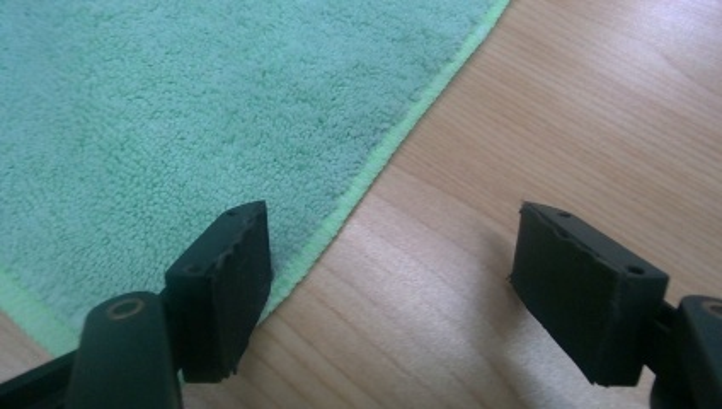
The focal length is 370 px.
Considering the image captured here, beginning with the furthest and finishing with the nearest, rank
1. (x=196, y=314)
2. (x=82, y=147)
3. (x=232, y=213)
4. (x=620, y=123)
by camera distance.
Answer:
(x=620, y=123) → (x=82, y=147) → (x=232, y=213) → (x=196, y=314)

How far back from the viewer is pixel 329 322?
4.06 inches

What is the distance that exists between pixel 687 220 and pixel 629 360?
7.8cm

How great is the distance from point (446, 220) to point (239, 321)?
0.068 m

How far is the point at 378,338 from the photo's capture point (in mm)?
102

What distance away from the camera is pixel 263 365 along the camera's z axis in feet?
0.324

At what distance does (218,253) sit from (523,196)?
94 mm

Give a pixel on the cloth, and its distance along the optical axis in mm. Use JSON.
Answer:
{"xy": [172, 111], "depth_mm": 129}

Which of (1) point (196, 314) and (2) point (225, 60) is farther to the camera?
(2) point (225, 60)

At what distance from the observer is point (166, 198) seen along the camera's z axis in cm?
11.6

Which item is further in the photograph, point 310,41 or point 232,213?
point 310,41

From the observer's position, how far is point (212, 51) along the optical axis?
0.458ft

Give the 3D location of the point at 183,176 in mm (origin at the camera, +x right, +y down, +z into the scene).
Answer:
(-57, -9, 120)

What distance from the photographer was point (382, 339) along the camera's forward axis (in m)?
0.101

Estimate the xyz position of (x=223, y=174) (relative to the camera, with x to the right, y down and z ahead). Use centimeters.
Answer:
(-4.4, -1.0, 12.0)

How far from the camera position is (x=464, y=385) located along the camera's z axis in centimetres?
9.7

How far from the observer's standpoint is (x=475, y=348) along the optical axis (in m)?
0.101

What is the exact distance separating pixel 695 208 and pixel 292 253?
12.8 centimetres
